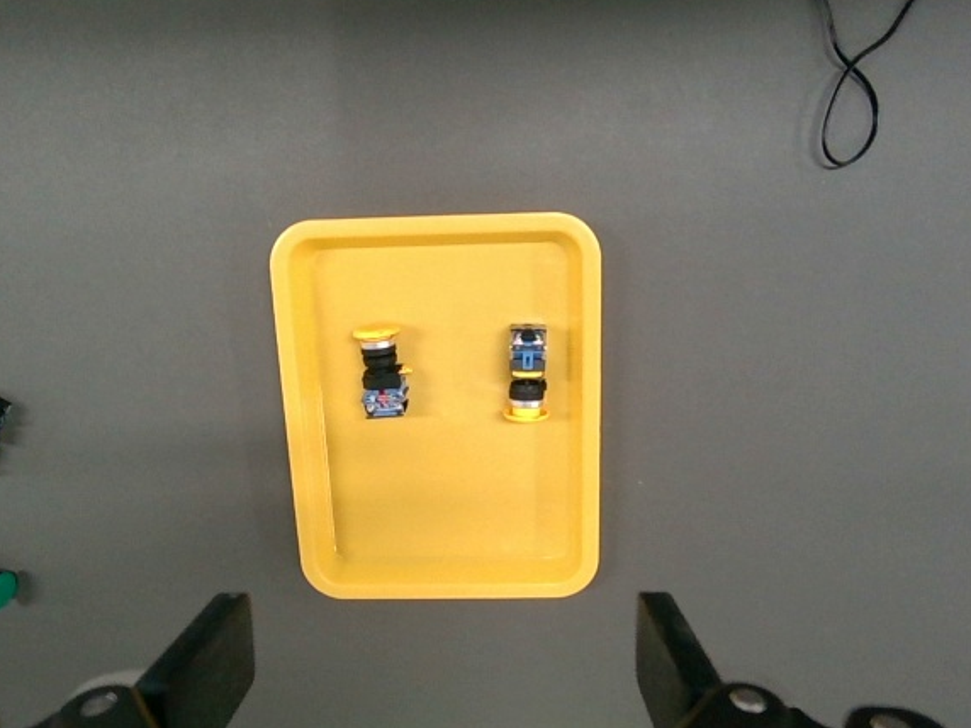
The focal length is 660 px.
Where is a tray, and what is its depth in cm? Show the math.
Pixel: (442, 501)
Edges: (435, 217), (440, 598)
Size in the image = sqrt((440 - 435)^2 + (598 - 217)^2) = 381 px
Real size ≈ 33.4 cm
Distance = focal length * real size / size in the image = 660 * 33.4 / 381 = 57.9 cm
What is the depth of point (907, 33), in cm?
49.4
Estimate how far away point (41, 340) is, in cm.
58.7
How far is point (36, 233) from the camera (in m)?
0.565
